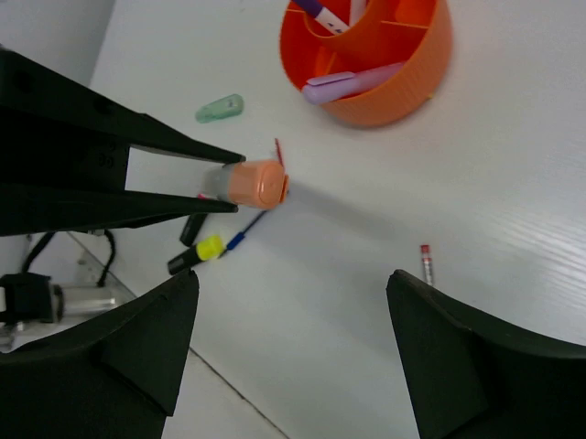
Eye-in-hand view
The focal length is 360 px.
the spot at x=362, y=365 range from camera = 0.372 meters
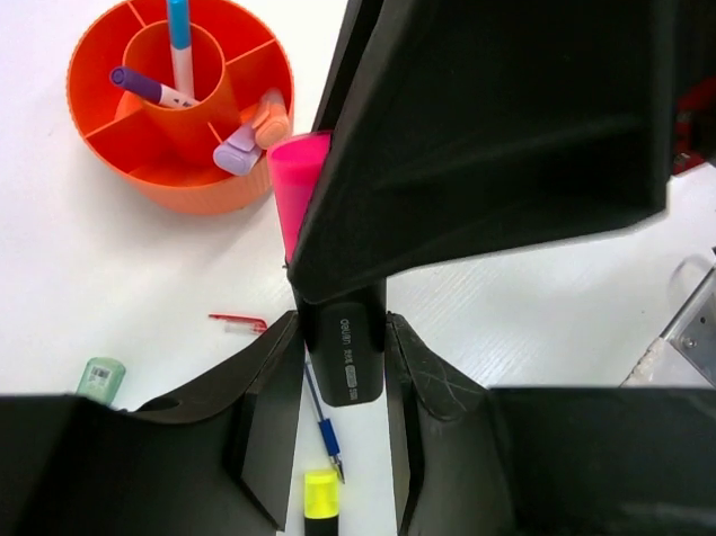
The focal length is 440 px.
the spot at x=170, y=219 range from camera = 0.379 meters
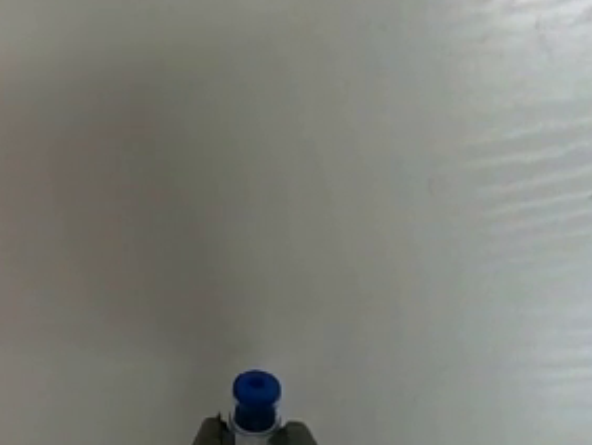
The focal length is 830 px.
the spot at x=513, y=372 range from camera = 0.163 meters
